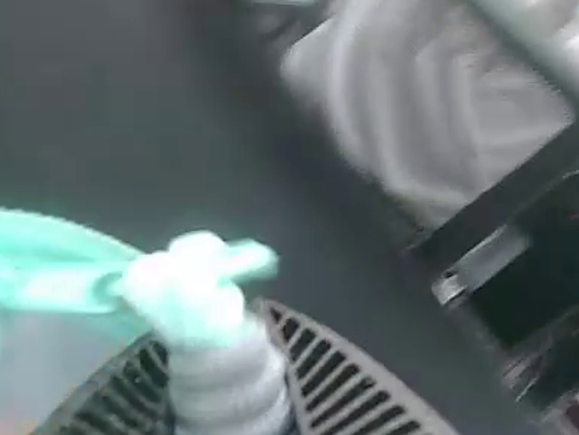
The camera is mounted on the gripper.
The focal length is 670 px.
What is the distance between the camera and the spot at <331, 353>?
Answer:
about 11.7 centimetres
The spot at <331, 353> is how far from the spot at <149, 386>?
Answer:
about 3.1 centimetres
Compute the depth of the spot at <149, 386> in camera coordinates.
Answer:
about 11.1 centimetres
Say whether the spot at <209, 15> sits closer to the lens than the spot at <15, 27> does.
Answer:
no
